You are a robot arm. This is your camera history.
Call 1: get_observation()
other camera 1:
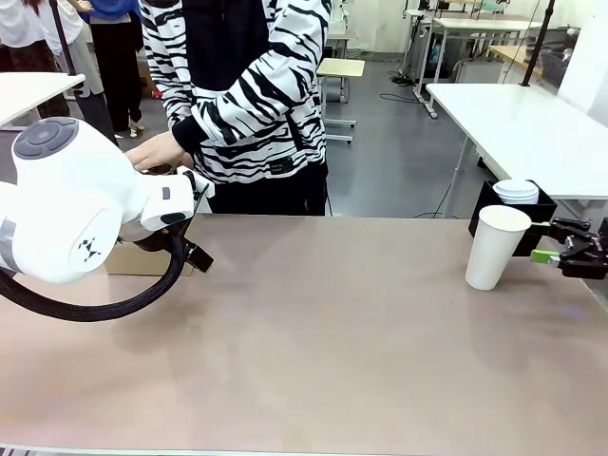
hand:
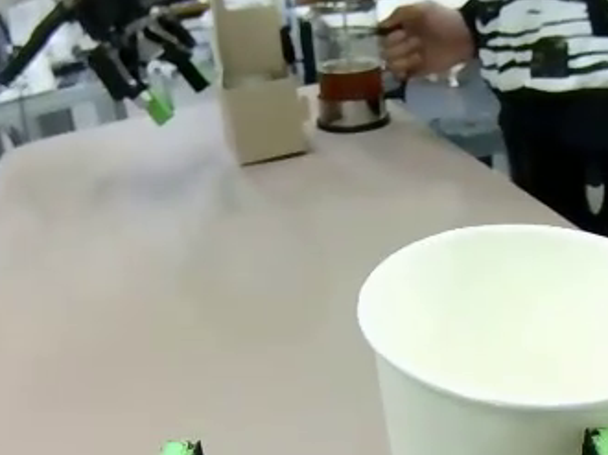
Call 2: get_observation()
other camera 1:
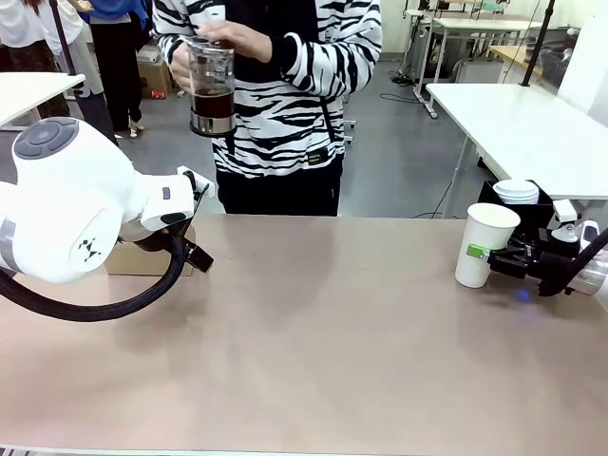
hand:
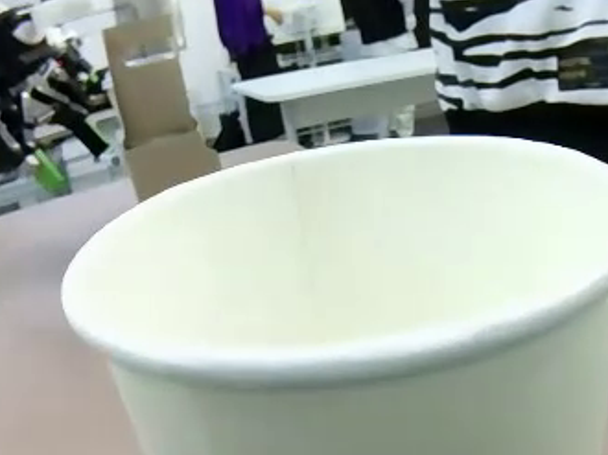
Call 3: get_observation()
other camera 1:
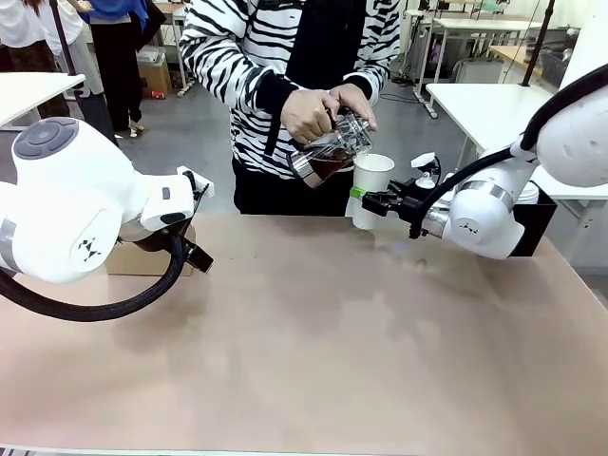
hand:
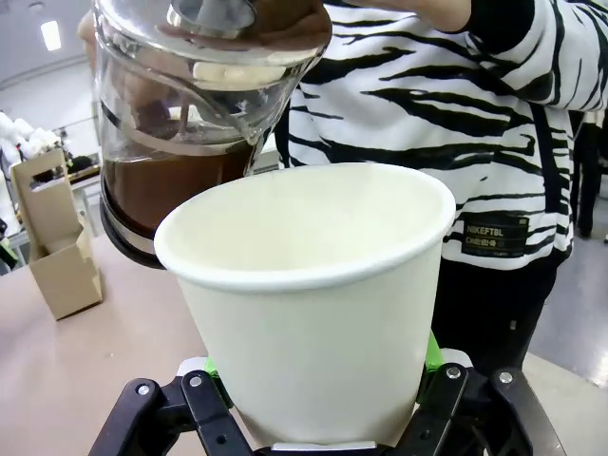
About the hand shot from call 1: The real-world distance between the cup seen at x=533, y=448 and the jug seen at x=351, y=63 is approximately 763 mm.
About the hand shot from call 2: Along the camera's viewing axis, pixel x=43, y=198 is 2171 mm out.
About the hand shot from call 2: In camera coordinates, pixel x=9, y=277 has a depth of 674 mm.
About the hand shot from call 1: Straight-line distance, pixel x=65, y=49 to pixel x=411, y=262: 3090 mm.
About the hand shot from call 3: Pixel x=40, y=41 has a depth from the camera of 2903 mm.
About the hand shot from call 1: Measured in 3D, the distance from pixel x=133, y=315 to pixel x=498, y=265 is 368 mm.
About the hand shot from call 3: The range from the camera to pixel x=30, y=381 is 278 mm.
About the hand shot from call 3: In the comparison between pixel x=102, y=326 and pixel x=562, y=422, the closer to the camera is pixel x=102, y=326.
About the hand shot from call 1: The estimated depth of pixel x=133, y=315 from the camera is 508 mm.
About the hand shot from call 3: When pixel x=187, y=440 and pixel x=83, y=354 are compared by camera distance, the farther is pixel x=83, y=354.
